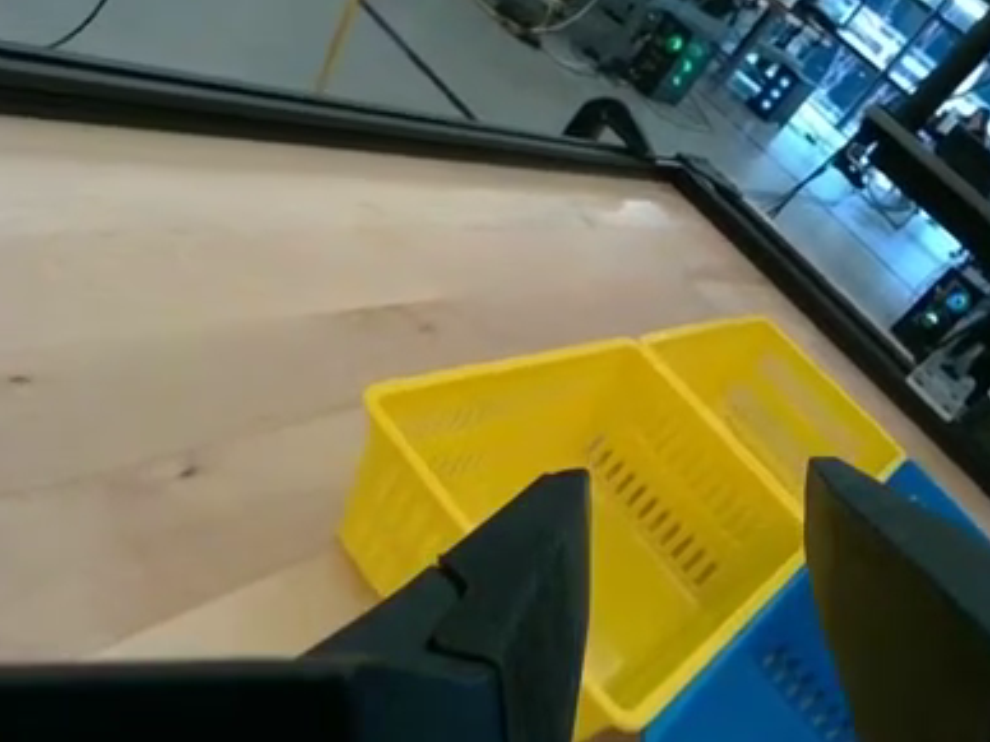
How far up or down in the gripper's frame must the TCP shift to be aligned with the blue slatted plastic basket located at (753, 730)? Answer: 7.1 inches down
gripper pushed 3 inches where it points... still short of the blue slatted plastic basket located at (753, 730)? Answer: Yes
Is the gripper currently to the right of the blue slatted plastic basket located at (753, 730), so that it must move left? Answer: No
